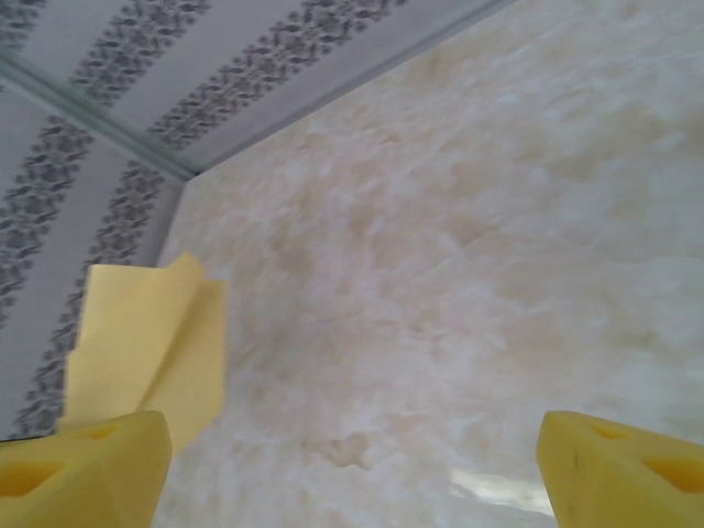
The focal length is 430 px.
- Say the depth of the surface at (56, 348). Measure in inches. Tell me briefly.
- About 25.0 inches from the camera.
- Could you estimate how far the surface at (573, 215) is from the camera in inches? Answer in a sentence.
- The surface at (573, 215) sits about 11.7 inches away.
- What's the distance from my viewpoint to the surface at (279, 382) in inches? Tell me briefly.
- Maybe 16.5 inches.
